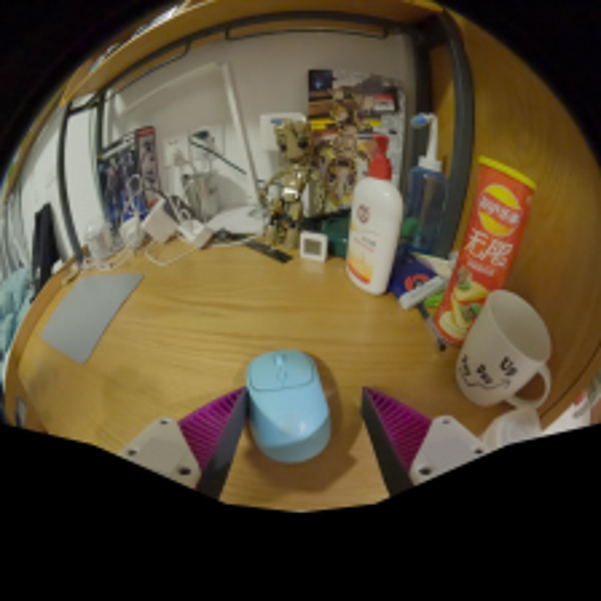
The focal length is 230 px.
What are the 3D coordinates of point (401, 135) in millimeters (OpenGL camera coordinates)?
(197, 323, -344)

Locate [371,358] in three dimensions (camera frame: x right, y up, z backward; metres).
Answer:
(0.074, -0.061, -0.233)

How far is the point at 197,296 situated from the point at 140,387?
0.156 m

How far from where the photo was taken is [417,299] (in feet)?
0.897

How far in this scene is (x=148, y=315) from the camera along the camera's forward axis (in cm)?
28.3

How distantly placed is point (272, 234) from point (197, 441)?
1.218 ft

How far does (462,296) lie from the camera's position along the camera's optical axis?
20.5 centimetres

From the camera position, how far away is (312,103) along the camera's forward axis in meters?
0.325

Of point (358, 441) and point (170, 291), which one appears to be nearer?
point (358, 441)

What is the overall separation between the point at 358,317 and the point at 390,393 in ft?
0.343

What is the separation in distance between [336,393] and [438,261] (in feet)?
0.923

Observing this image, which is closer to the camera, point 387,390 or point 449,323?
point 387,390

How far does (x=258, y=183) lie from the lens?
0.497m

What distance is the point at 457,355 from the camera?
0.225 meters

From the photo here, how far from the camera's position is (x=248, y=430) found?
6.88 inches

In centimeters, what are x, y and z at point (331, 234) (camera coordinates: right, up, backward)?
(5.1, 10.8, -37.9)

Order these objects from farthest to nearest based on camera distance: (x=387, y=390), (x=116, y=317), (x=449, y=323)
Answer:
1. (x=116, y=317)
2. (x=449, y=323)
3. (x=387, y=390)

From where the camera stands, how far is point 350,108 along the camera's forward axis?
0.323 metres

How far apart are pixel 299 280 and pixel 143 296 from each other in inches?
9.92

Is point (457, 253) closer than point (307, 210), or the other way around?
point (457, 253)

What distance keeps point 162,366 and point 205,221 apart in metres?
0.359

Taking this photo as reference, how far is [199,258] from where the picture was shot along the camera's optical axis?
1.301 ft

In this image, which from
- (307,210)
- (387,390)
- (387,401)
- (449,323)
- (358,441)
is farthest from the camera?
(307,210)
